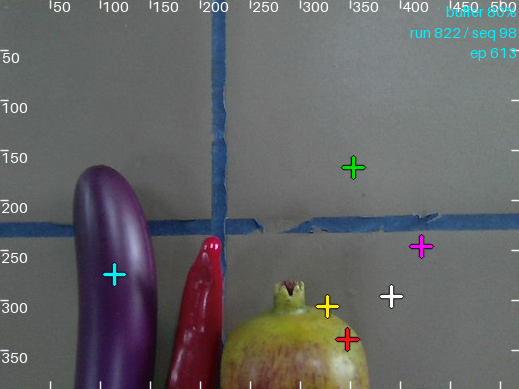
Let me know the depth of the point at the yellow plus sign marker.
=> 0.235 metres
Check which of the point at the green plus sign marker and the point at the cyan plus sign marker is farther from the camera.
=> the point at the green plus sign marker
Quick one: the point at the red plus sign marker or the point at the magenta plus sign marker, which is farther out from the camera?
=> the point at the magenta plus sign marker
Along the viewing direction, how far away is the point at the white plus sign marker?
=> 0.233 metres
